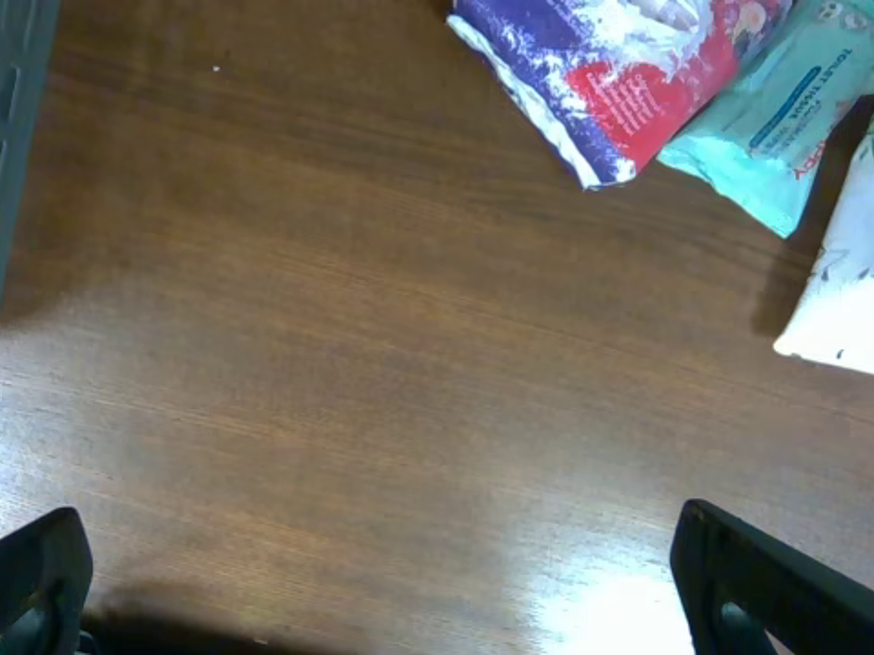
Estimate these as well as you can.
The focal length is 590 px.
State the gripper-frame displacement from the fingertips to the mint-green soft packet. 0.241 m right; 0.067 m up; 0.267 m forward
